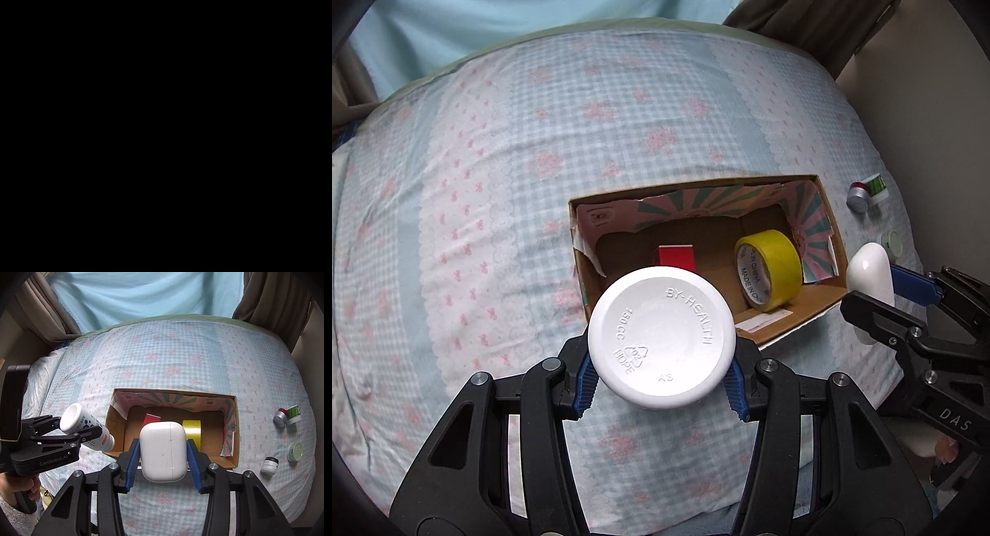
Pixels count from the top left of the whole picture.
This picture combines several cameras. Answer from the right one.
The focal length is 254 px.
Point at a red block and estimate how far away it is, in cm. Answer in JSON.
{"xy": [675, 257], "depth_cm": 28.3}
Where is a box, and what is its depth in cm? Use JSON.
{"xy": [795, 321], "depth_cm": 23.9}
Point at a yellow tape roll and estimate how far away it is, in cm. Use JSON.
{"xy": [768, 268], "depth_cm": 25.5}
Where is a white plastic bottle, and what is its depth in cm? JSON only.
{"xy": [661, 337], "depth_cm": 8.1}
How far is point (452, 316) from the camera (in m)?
0.247
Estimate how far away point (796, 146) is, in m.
0.416
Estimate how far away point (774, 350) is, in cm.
32.5
